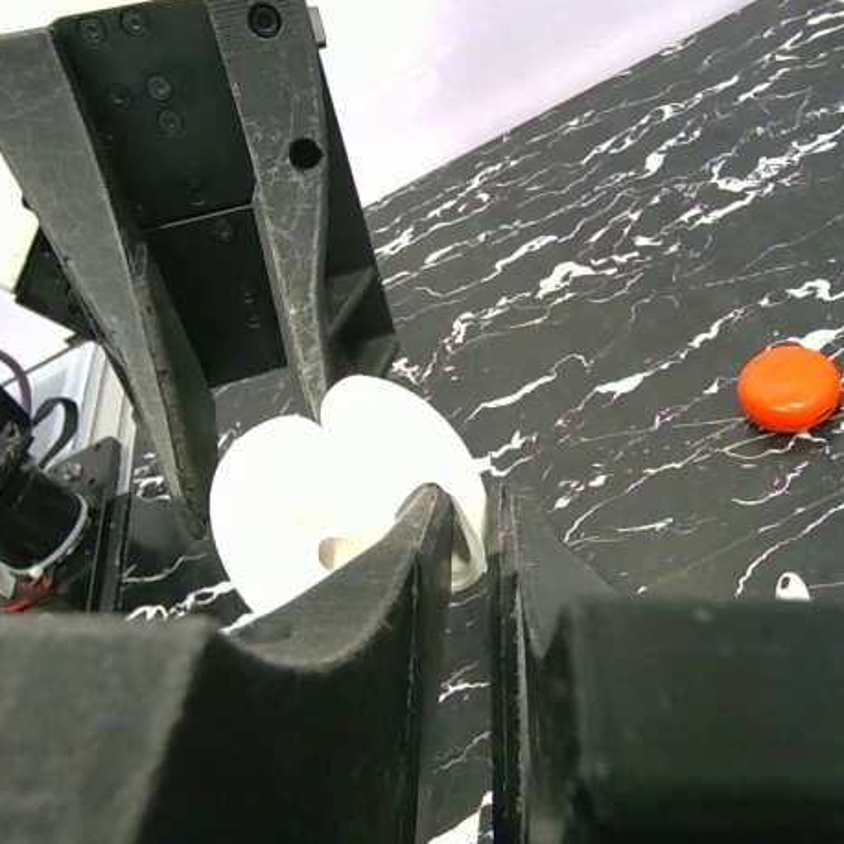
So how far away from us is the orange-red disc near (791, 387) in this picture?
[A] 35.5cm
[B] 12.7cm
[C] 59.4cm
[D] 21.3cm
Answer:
A
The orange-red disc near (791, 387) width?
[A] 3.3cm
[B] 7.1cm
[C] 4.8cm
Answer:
C
